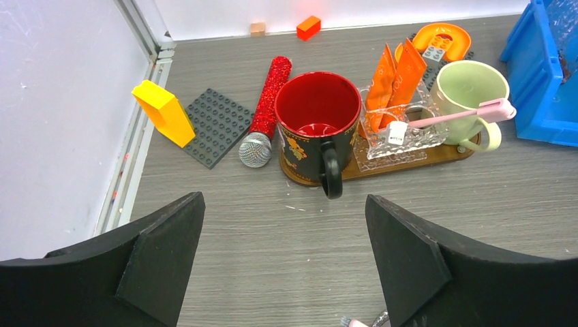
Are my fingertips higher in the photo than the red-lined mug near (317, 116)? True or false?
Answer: False
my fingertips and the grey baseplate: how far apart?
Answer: Approximately 0.395 m
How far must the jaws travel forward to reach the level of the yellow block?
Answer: Approximately 0.250 m
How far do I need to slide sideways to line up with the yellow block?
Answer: 0.178 m left
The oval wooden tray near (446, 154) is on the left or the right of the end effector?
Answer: Right
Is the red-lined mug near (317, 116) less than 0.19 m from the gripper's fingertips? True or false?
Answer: False
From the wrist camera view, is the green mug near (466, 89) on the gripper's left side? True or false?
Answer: False
